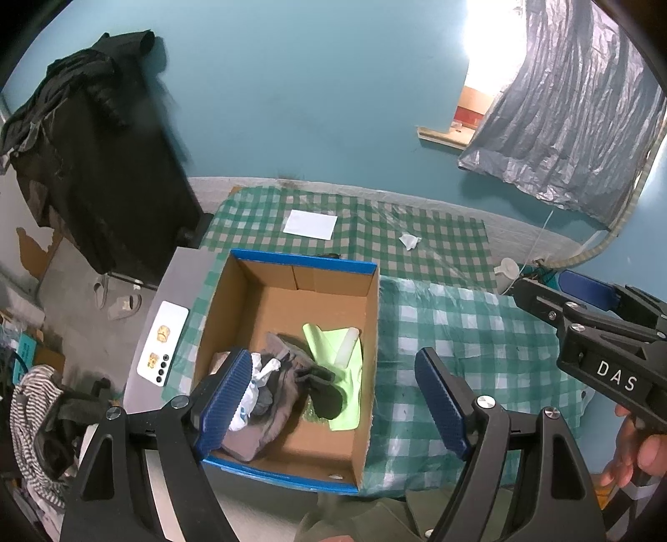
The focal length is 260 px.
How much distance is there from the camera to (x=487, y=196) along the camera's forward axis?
88.4 centimetres

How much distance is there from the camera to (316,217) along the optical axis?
99.3 centimetres

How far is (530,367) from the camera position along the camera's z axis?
388 millimetres

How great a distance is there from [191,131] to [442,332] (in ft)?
3.696

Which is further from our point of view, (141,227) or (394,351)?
(141,227)

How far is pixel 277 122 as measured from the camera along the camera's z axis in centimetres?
77.7

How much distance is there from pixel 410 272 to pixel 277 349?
25.67 inches

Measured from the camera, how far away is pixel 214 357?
1.095ft

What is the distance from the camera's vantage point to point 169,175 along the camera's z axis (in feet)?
3.003

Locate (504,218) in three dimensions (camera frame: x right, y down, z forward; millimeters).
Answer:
(786, -285, 948)

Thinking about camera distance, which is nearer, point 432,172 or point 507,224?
point 432,172

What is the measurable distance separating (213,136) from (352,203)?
64.9cm

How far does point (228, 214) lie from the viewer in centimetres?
99.6

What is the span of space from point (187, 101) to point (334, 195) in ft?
2.420

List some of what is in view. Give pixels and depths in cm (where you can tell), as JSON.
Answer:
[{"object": "checked cloth", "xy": [458, 333], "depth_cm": 42.9}, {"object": "cardboard box", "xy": [370, 333]}]

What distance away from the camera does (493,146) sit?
641mm

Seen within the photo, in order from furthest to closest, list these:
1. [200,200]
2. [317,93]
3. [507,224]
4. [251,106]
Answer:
1. [200,200]
2. [507,224]
3. [251,106]
4. [317,93]

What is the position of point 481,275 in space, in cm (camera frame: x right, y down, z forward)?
(57.9, -2.1, 87.4)
